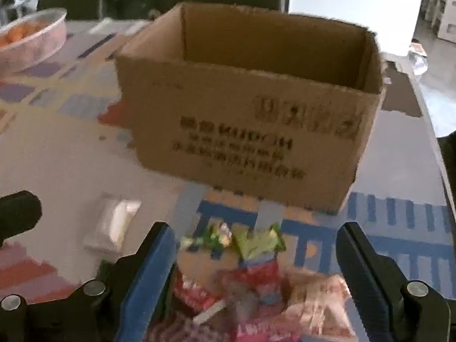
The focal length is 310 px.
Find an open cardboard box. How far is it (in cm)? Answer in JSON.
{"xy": [251, 109], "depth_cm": 24.3}
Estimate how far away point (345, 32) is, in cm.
31.7
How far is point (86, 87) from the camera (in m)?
0.486
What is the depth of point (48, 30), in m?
0.551
